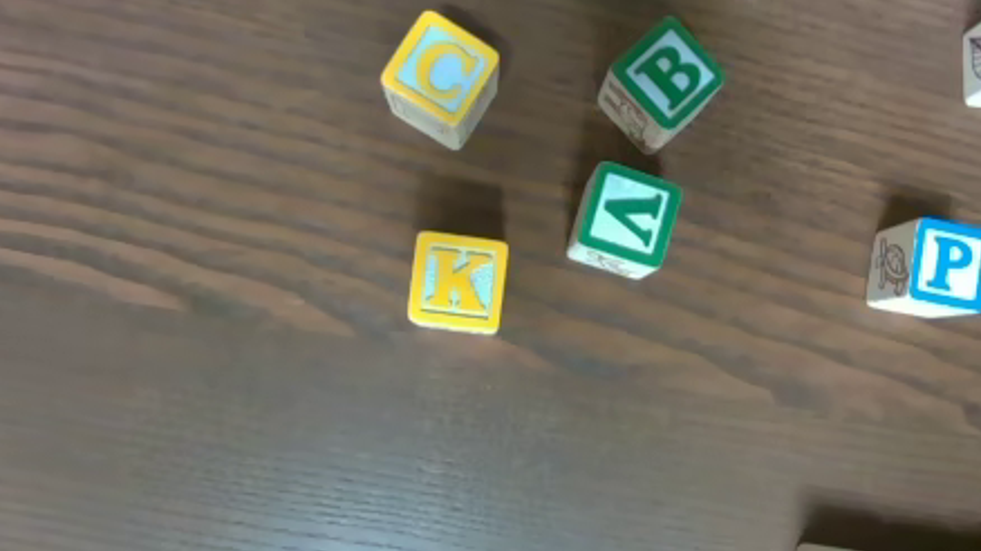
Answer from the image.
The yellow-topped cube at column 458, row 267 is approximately 1 in in width.
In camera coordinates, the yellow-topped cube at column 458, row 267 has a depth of 9 in.
